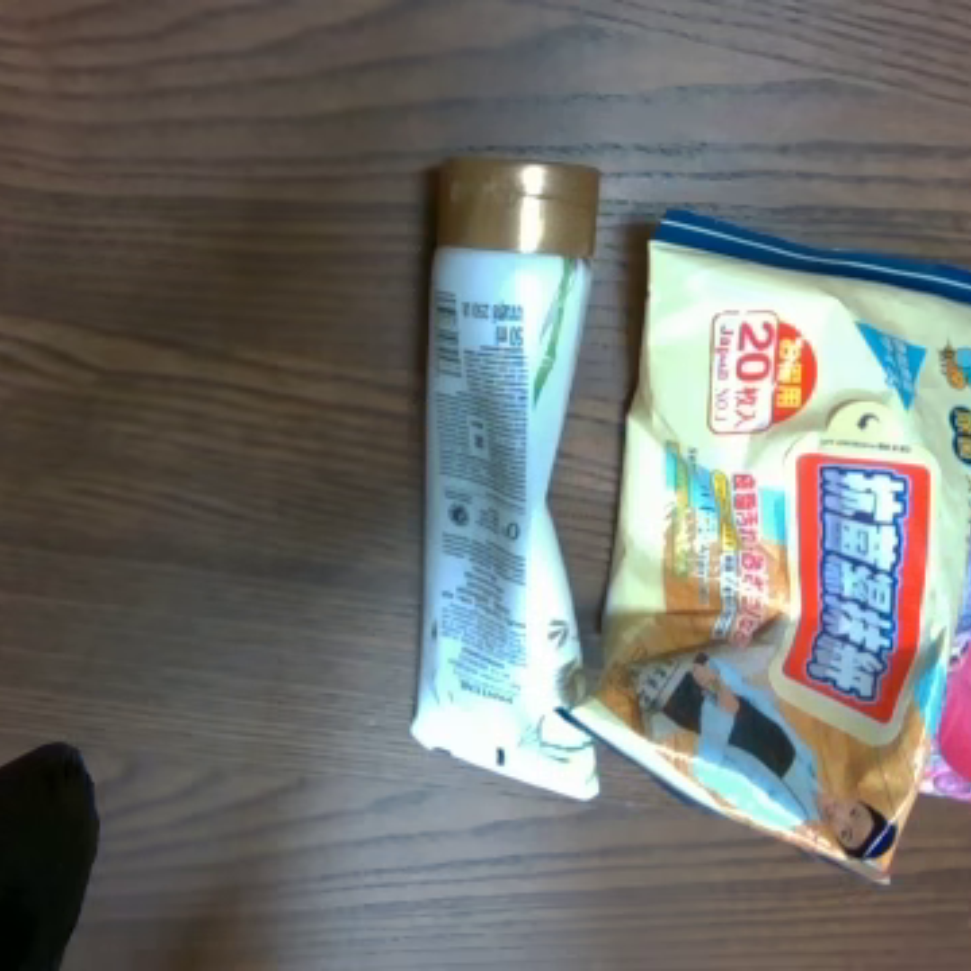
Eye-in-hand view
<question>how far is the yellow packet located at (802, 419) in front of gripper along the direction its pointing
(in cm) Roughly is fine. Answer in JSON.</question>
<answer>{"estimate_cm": 19}</answer>
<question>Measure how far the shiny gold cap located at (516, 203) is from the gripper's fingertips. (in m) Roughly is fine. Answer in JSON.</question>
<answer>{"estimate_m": 0.19}</answer>
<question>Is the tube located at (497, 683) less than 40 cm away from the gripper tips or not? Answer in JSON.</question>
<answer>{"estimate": true}</answer>
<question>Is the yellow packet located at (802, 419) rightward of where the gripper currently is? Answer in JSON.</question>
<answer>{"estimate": true}</answer>
